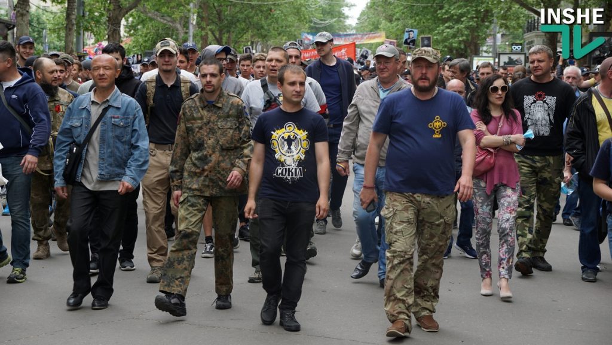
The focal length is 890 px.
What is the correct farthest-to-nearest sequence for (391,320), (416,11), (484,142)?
(416,11)
(484,142)
(391,320)

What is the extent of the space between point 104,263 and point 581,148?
4.45 meters

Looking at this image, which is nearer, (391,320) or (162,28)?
(391,320)

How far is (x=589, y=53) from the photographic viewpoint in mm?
22781

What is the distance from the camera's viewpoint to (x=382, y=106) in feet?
21.4

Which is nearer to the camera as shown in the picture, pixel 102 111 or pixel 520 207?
pixel 102 111

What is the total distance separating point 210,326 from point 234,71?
5755mm

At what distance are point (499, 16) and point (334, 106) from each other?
33.1 meters

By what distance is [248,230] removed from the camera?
10672mm

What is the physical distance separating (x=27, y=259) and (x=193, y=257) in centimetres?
217

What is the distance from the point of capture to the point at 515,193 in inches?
309

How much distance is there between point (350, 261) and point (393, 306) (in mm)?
2992

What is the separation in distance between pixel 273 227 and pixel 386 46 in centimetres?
234

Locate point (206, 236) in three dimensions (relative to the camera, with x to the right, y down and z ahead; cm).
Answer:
(-108, 69, 966)

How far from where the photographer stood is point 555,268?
30.1 ft

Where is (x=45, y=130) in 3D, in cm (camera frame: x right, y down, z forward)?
(-234, -38, 802)

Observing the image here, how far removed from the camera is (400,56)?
369 inches

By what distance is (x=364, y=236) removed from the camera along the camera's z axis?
807 cm

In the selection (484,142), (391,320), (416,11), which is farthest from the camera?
(416,11)

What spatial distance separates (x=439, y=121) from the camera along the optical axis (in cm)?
637

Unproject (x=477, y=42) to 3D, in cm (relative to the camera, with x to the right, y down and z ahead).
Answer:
(1088, -822, 5666)

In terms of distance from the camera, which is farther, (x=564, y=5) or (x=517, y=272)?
(x=564, y=5)

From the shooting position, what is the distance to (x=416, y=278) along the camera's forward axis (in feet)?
21.7
